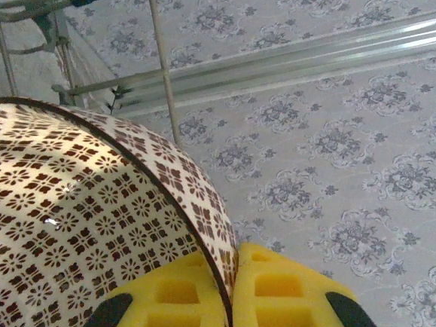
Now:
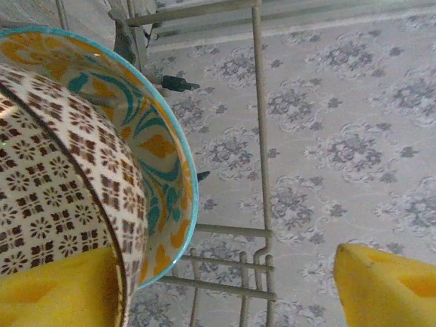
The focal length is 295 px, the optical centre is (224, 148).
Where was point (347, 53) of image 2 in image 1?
[278, 111]
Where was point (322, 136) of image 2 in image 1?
[261, 183]
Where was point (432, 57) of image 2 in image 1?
[343, 110]
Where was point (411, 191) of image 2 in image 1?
[335, 223]
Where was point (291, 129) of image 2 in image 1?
[236, 178]
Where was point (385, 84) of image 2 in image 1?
[309, 134]
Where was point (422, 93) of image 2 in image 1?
[338, 139]
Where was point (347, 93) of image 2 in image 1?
[279, 144]
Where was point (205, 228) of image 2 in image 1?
hidden
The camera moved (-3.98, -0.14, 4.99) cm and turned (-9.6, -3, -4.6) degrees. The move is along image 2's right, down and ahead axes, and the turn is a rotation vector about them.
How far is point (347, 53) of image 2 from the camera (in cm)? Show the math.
Same point in image 1: (278, 111)
Lens distortion: small
Corrected for the turn = (278, 111) rotated by (9.6, 3, 4.6) degrees = (301, 64)
Shift in x = 301 - 347 = -46 px
Pixels from centre = 301 - 224 = 77 px
Depth = (focal length * move right - pixels from centre * move ahead) / shift = (295 * (-3.98) - 77 * 4.99) / (-46) = (-1174.1 - 384.23) / (-46) = -1558.33 / (-46) = 33.9 cm
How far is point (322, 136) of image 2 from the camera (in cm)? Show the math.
Same point in image 1: (261, 183)
Lens distortion: small
Corrected for the turn = (261, 183) rotated by (9.6, 3, 4.6) degrees = (276, 137)
Shift in x = 276 - 322 = -46 px
Pixels from centre = 276 - 224 = 52 px
Depth = (focal length * move right - pixels from centre * move ahead) / shift = (295 * (-3.98) - 52 * 4.99) / (-46) = (-1174.1 - 259.48) / (-46) = -1433.58 / (-46) = 31.2 cm
